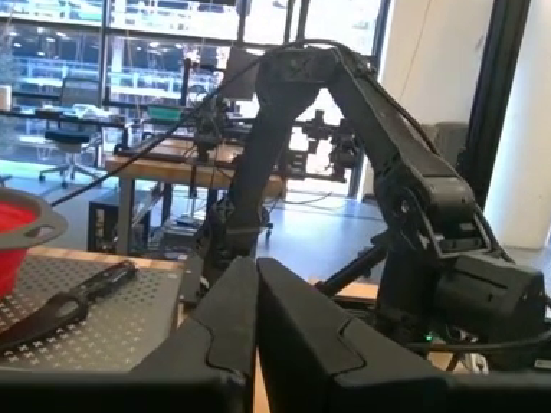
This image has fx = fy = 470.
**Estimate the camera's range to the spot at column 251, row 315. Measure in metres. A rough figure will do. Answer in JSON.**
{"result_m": 0.08}

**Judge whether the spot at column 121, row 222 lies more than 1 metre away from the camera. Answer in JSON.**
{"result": true}

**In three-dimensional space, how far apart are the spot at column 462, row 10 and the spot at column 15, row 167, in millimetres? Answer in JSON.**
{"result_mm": 3776}

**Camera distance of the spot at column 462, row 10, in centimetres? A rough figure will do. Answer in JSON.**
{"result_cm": 382}

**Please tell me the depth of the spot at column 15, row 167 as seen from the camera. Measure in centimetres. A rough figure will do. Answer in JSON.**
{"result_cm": 352}

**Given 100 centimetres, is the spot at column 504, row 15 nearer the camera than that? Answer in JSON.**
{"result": true}

